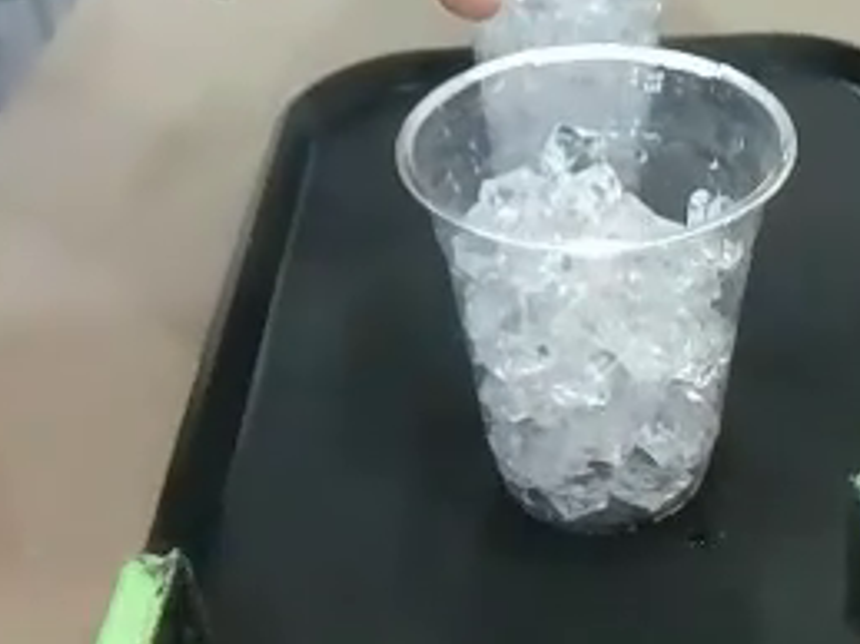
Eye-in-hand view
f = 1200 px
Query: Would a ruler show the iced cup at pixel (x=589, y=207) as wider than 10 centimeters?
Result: Nope.
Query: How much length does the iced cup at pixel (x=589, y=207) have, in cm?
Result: 11.6 centimeters.
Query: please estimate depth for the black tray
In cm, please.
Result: 28.9 centimeters.
